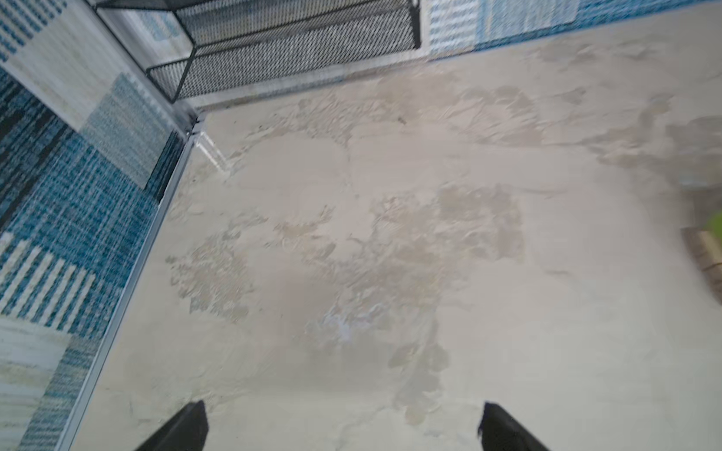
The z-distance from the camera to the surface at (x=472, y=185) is 0.314 metres.
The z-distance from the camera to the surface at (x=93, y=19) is 0.380 metres.
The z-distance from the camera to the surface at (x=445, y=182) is 0.322 metres.
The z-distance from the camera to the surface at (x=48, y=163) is 0.316 metres.
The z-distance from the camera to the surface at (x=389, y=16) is 0.358 metres.
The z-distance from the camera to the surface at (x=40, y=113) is 0.313 metres.
